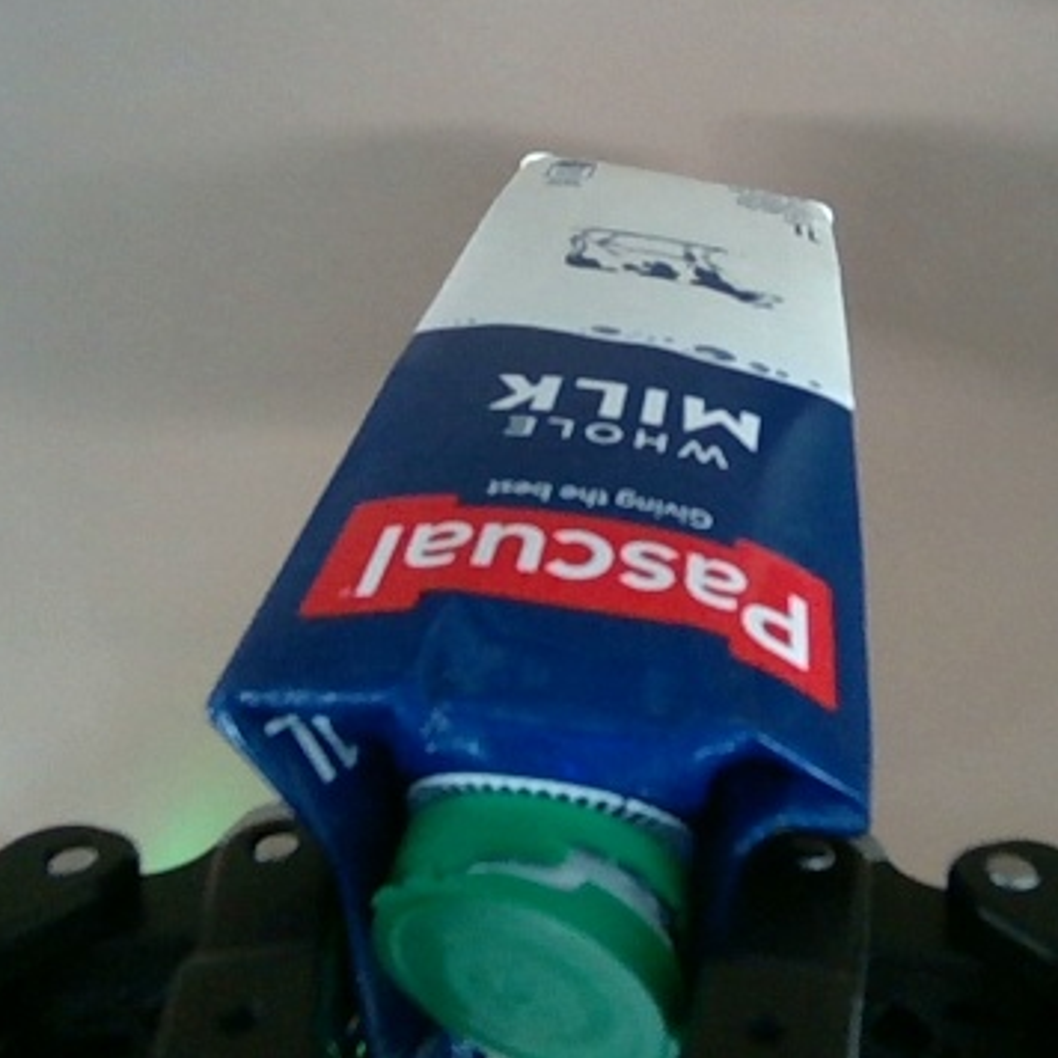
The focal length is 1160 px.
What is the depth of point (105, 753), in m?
0.547
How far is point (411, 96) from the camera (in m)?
0.388
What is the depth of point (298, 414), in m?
0.450
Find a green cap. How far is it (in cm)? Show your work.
Location: (530, 913)
Edge pixels: (375, 923), (672, 932)
Apparent size = √((672 - 375)² + (932 - 923)²) = 297 px
Physical size ≈ 2.7 cm
Depth = focal length × physical size / apparent size = 1160 × 2.7 / 297 = 10.5 cm
